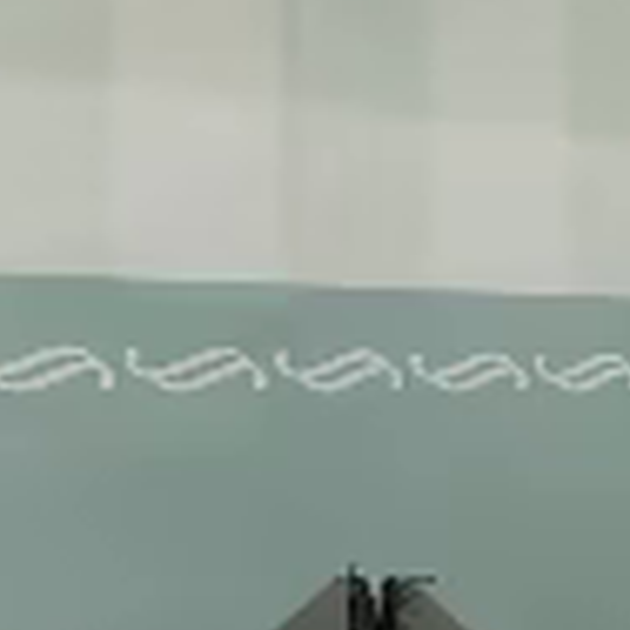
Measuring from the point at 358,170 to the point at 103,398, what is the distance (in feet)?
0.249

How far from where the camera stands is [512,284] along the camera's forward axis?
0.367 metres

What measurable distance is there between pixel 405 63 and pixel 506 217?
4.2 cm

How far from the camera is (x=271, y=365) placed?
1.107ft

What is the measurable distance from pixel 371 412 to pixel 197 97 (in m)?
0.076

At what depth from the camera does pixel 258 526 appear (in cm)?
33.4

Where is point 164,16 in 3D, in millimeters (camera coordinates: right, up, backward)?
(-30, 60, -329)

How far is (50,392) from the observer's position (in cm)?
31.5

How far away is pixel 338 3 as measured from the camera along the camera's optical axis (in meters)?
0.349

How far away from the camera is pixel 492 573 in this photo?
36.1 cm

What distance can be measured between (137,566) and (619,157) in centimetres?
15.2

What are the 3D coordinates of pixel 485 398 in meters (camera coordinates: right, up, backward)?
(0.039, -0.019, -0.362)

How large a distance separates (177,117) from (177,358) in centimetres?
4.9

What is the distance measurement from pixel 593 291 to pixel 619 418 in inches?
1.23

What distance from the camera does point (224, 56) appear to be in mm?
335

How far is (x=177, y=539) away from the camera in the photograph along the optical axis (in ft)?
1.068

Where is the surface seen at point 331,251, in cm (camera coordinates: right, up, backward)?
(0.4, 1.4, -34.5)

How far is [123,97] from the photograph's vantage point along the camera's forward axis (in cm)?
32.4
